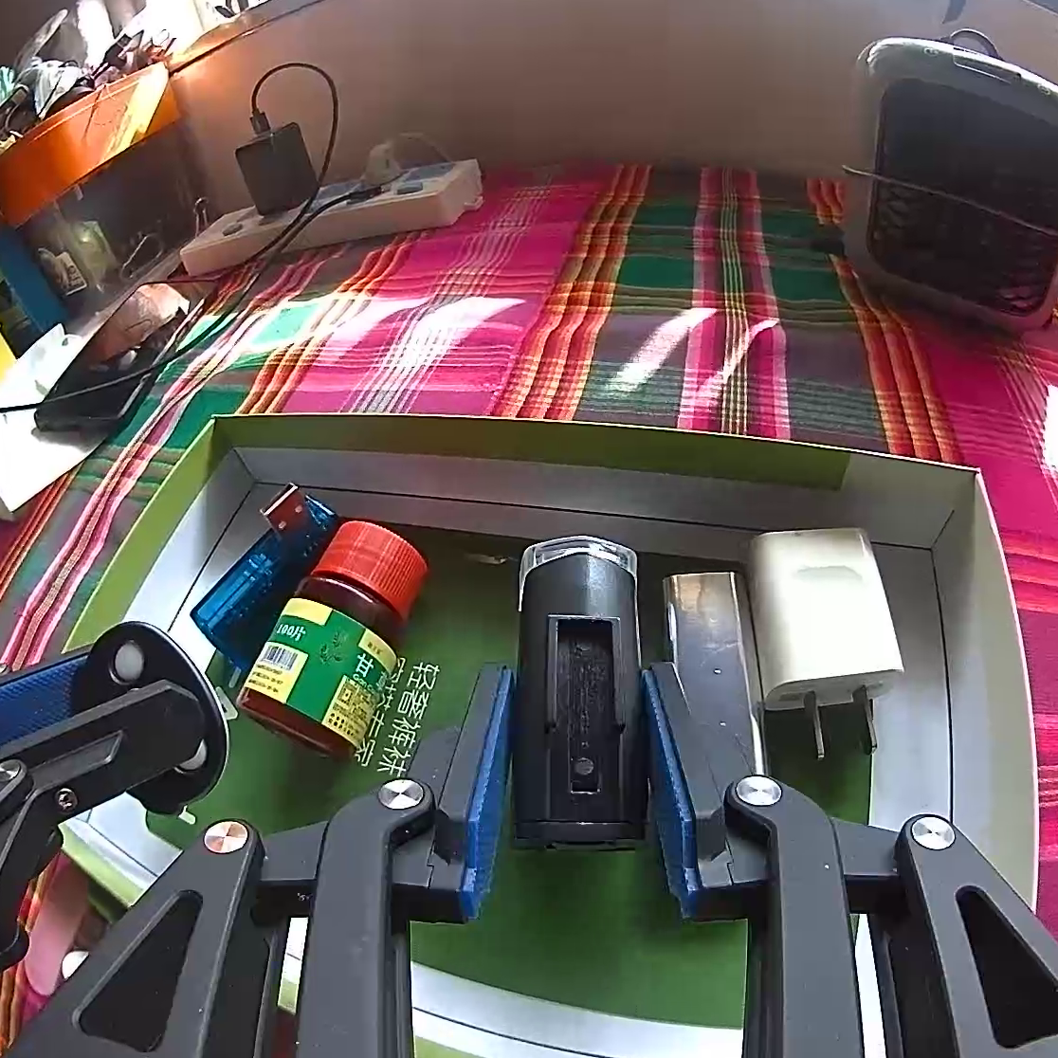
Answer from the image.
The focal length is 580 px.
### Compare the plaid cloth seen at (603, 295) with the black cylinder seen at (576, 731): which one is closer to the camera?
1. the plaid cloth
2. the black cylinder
2

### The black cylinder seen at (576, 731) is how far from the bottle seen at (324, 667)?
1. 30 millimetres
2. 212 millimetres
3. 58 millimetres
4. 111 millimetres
3

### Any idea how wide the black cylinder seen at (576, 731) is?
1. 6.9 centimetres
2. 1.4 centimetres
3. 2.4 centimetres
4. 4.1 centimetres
3

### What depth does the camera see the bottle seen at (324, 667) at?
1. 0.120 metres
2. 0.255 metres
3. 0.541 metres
1

